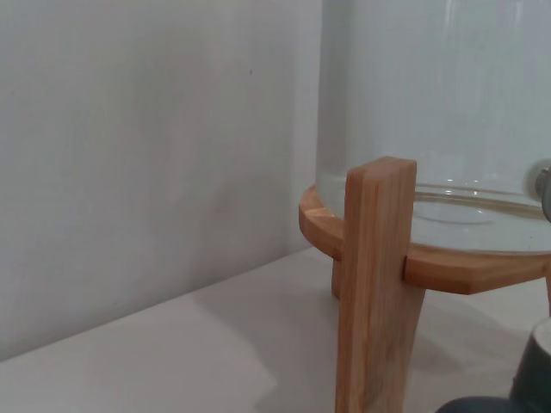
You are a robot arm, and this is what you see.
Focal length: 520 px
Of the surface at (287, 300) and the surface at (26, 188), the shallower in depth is the surface at (26, 188).
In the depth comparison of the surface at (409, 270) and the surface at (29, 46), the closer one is the surface at (409, 270).
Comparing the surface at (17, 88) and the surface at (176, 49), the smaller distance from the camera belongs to the surface at (17, 88).
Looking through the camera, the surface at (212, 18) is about 35.8 cm away.
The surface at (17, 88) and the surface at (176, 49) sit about 10.3 cm from each other.
